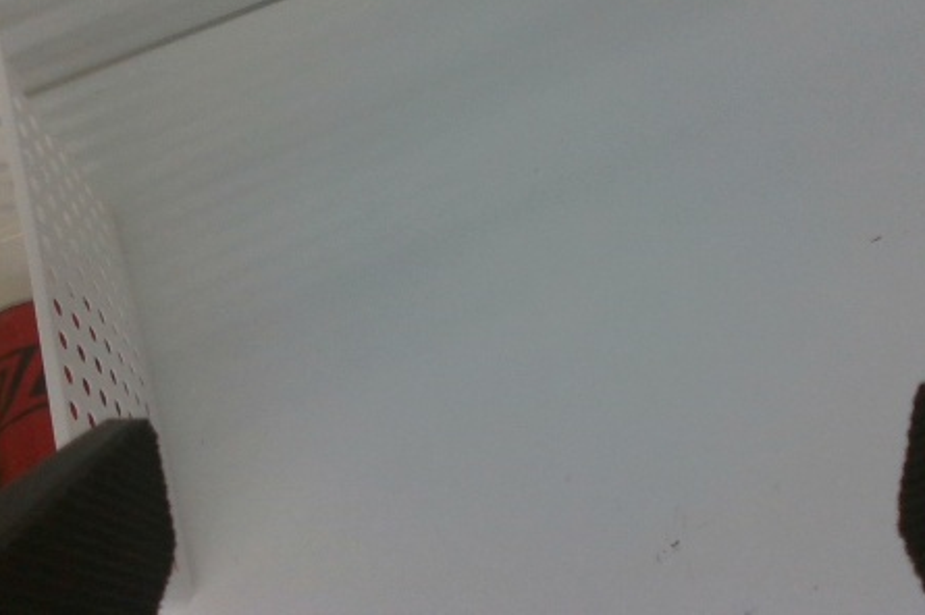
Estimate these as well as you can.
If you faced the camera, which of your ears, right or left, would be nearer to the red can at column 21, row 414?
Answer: Right
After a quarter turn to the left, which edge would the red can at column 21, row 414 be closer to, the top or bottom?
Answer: Bottom
